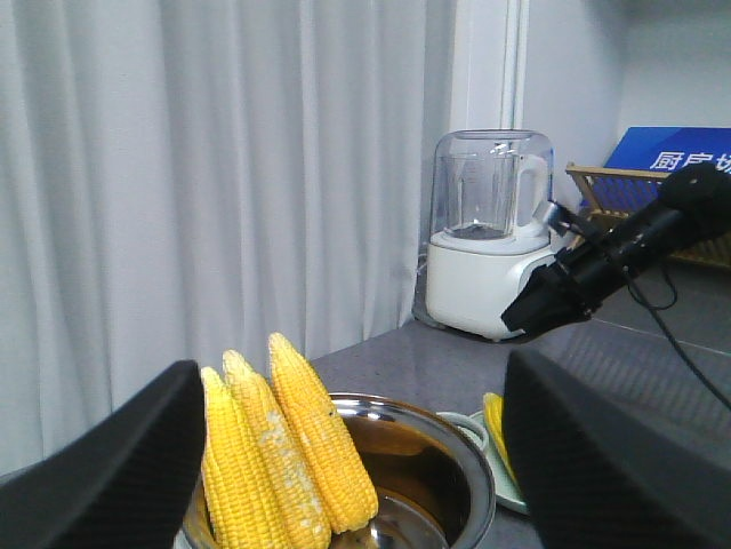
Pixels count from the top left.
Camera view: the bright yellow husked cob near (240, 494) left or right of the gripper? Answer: left
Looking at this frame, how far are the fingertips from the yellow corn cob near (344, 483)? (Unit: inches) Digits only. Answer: 15.6
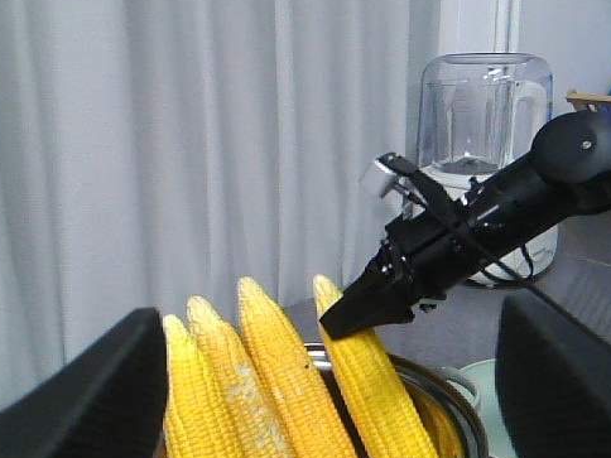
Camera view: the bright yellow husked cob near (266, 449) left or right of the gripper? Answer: left
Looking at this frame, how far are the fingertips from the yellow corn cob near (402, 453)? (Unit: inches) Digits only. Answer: 14.8
